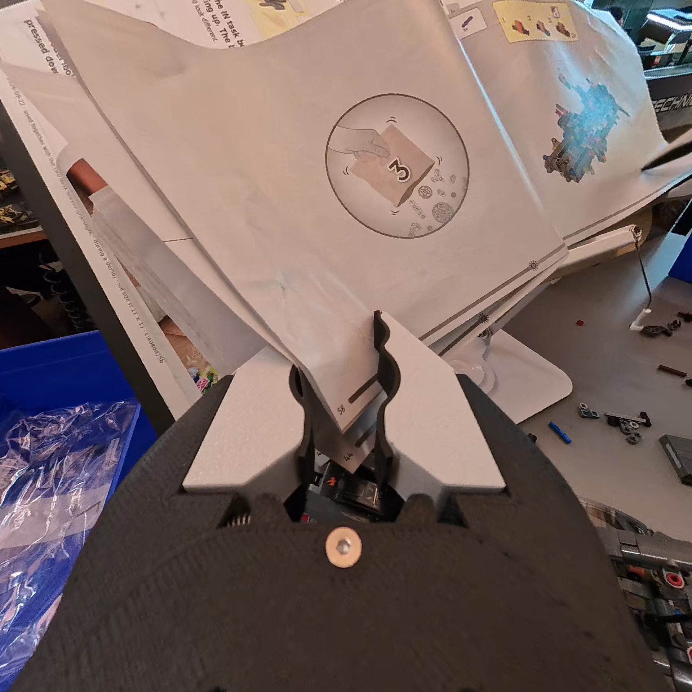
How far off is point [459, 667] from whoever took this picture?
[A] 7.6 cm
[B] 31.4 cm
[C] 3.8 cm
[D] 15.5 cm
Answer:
C
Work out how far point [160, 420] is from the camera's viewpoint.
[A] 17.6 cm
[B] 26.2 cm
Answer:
A
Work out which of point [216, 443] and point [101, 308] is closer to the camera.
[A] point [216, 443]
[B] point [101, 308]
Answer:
A
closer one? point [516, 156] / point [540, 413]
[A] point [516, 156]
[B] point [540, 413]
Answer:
A
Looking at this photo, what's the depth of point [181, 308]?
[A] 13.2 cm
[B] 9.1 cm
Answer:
A
